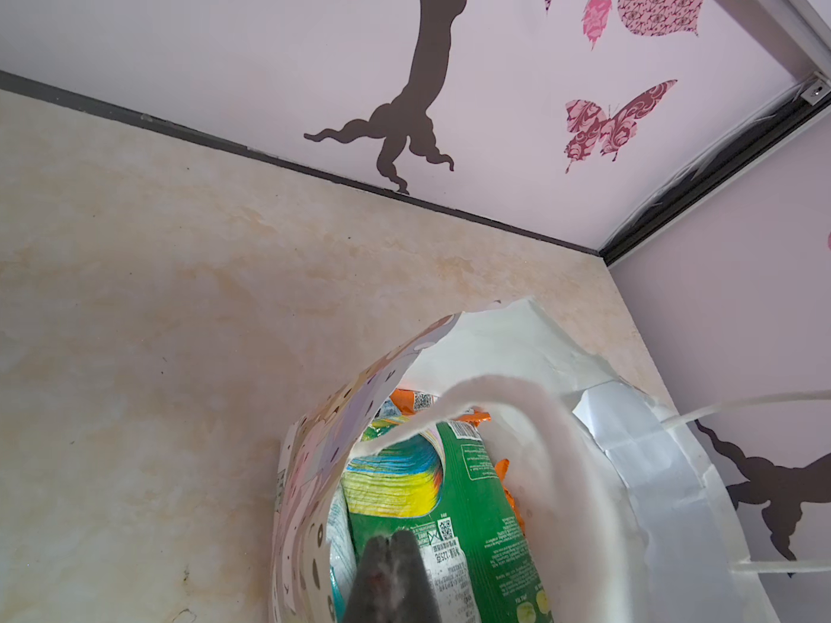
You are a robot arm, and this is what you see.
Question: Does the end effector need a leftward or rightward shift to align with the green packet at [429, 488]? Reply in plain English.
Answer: Compared with the jaws, the green packet at [429, 488] is off to the right.

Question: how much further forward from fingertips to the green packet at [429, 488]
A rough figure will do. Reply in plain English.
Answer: Only counting the approach direction, the green packet at [429, 488] is forward of the fingertip plane by 10 centimetres.

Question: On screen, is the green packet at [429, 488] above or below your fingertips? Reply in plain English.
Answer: In the image, the green packet at [429, 488] is above the fingertips.

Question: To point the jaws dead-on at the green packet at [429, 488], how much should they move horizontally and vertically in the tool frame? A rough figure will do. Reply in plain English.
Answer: The in-plane displacement from the gripper axis to the green packet at [429, 488] amounts to 3 centimetres right and 8 centimetres down.

